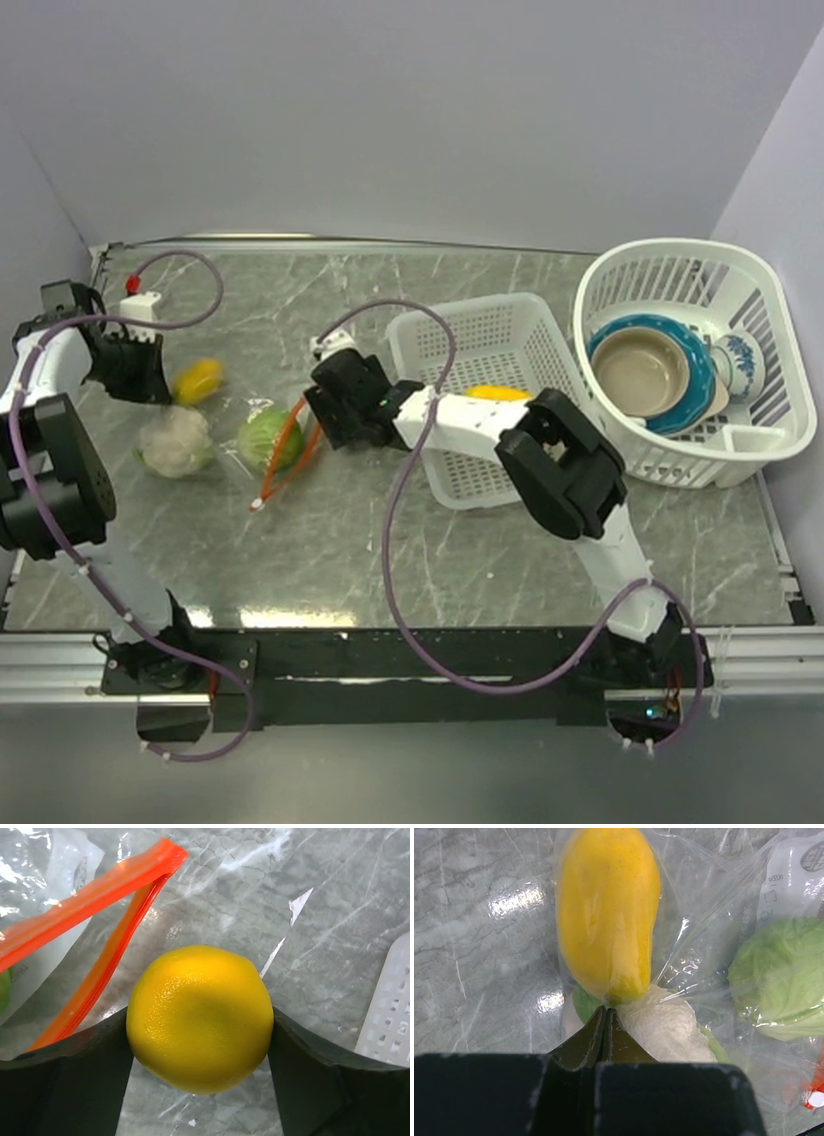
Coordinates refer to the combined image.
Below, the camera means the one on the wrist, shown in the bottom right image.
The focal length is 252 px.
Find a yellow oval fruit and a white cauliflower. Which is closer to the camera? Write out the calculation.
Yellow oval fruit: pixel (606, 911), depth ≈ 13.3 cm
White cauliflower: pixel (667, 1030), depth ≈ 15.5 cm
Depths: 13.3 < 15.5
Answer: yellow oval fruit
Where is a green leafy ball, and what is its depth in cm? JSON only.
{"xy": [782, 982], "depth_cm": 19.5}
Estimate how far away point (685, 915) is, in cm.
21.6
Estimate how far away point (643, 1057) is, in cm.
7.9
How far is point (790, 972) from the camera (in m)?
0.194
